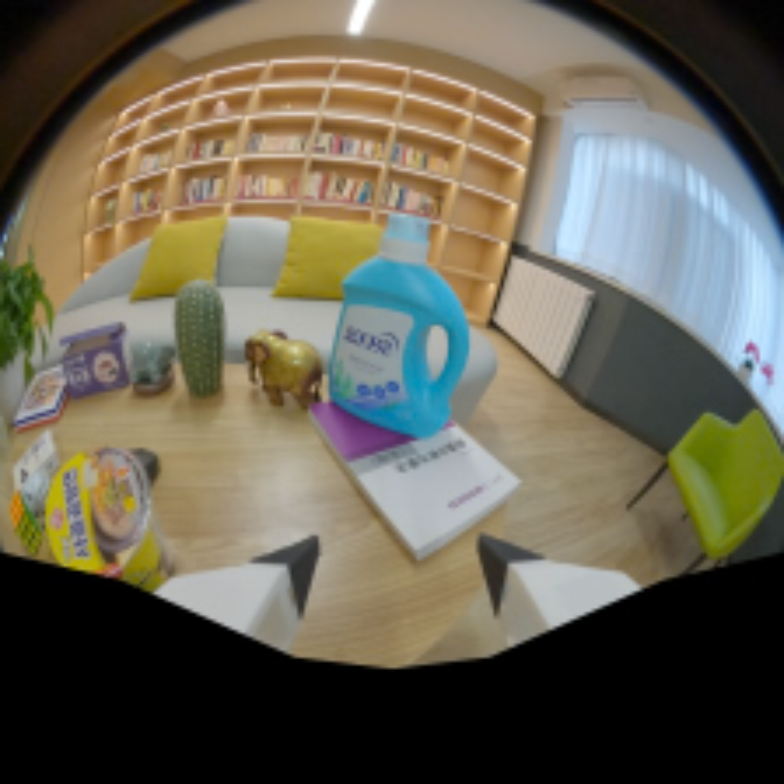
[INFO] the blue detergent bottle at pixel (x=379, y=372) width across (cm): 15.8
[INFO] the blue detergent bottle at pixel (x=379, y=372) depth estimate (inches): 15.3
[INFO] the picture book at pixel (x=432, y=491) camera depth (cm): 34.7
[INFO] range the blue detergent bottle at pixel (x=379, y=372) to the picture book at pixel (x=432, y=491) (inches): 6.4
